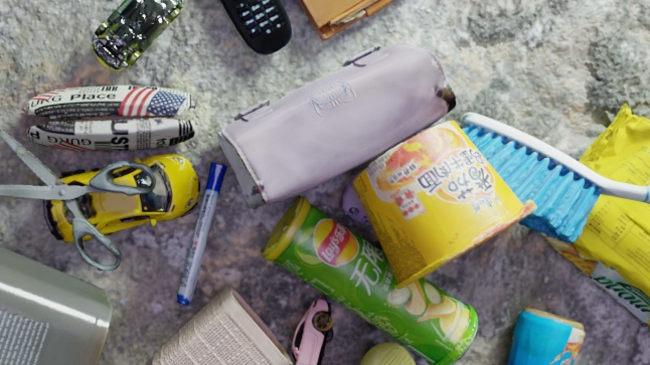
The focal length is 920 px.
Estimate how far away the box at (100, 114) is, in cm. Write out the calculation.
Edges: (25, 112), (193, 107)
Actual size across the view ≈ 16.1 cm
Size in pixels = √((193 - 25)² + (112 - 107)²) = 168 px
Depth = focal length · actual size / size in pixels = 920 · 16.1 / 168 = 88.2 cm
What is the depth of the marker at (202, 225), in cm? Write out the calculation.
Edges: (219, 162), (181, 305)
Actual size across the view ≈ 14.8 cm
Size in pixels = √((219 - 181)² + (305 - 162)²) = 148 px
Depth = focal length · actual size / size in pixels = 920 · 14.8 / 148 = 92.0 cm
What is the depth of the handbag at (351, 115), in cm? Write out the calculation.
Edges: (234, 171), (443, 69)
Actual size across the view ≈ 21.7 cm
Size in pixels = √((443 - 234)² + (171 - 69)²) = 233 px
Depth = focal length · actual size / size in pixels = 920 · 21.7 / 233 = 85.7 cm
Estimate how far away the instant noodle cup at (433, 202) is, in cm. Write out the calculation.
Edges: (394, 281), (532, 201)
Actual size across the view ≈ 14.5 cm
Size in pixels = √((532 - 394)² + (281 - 201)²) = 160 px
Depth = focal length · actual size / size in pixels = 920 · 14.5 / 160 = 83.4 cm
